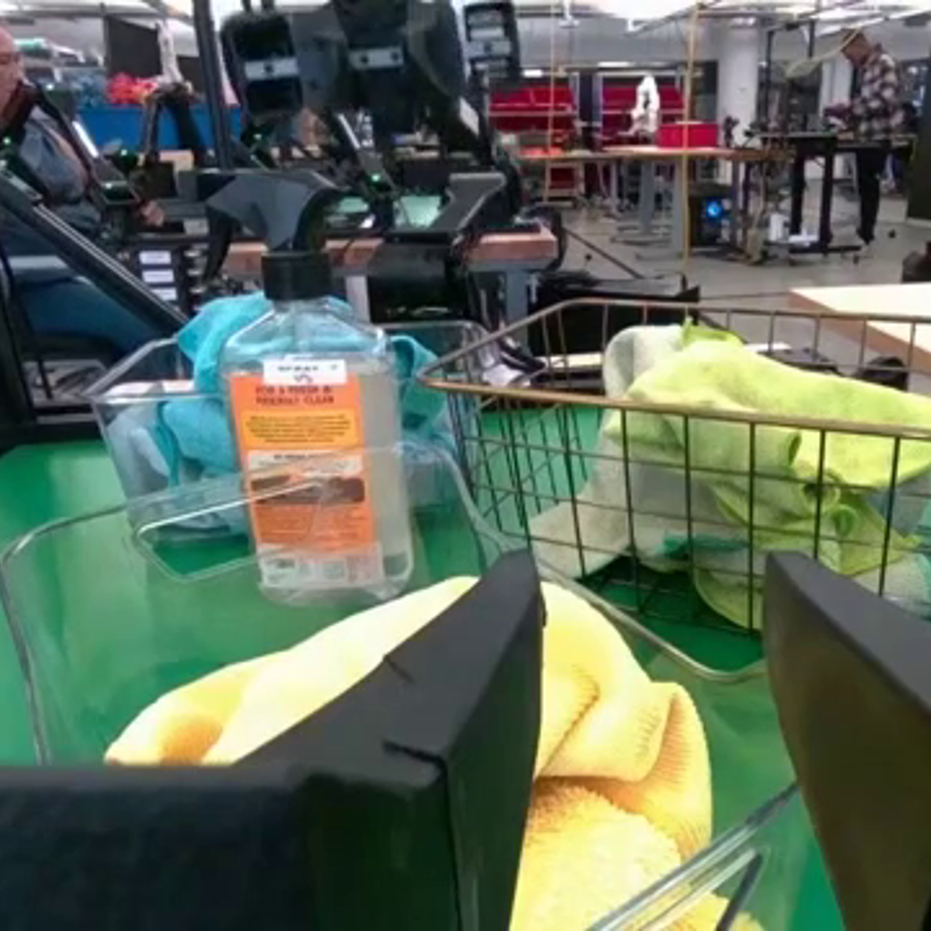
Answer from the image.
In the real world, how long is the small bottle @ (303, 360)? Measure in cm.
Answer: 18.1
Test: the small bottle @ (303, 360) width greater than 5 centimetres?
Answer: Yes
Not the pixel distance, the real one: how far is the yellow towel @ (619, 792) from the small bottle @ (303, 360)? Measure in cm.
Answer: 26.5
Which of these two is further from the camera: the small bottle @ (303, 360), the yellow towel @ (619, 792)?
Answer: small bottle
